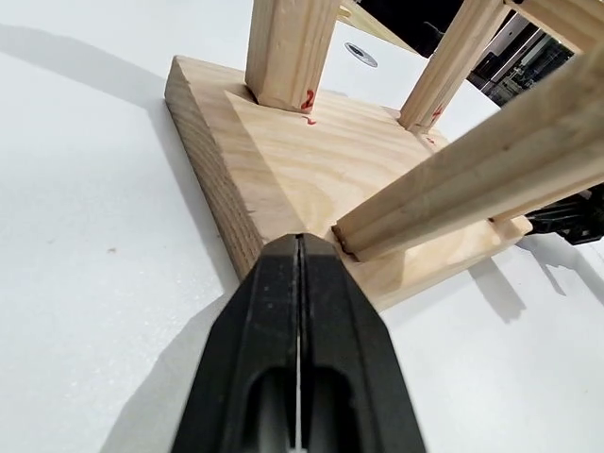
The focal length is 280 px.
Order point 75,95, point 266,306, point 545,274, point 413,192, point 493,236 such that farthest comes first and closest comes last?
point 545,274
point 493,236
point 75,95
point 413,192
point 266,306

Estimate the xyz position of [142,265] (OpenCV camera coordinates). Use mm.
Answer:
(-53, 11, 97)

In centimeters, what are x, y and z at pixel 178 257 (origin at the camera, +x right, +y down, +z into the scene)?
(-4.5, 0.9, 10.5)

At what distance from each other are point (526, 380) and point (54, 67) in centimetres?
28.2

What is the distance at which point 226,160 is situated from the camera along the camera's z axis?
4.38 inches

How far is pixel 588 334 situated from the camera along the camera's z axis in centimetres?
21.3

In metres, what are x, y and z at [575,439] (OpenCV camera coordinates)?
(0.138, 0.103, 0.139)

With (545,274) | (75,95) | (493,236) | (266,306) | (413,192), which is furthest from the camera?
(545,274)

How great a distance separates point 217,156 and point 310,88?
0.075 metres

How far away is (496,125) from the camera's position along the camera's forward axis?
7.0 centimetres

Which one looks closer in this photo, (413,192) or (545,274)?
(413,192)

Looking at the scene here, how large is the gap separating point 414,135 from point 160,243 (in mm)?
207

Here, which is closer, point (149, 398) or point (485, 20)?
point (149, 398)

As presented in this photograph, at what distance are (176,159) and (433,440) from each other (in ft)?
0.516

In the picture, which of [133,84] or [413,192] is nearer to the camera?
[413,192]

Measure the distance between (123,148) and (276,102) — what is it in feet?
0.256

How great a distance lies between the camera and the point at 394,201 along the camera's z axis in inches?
3.60

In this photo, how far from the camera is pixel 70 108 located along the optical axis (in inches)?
4.84

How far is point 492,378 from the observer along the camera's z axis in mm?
140

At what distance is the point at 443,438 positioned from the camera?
10.9cm

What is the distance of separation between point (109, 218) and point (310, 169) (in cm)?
8.2

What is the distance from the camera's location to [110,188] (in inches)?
4.30

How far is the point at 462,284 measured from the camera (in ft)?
0.587
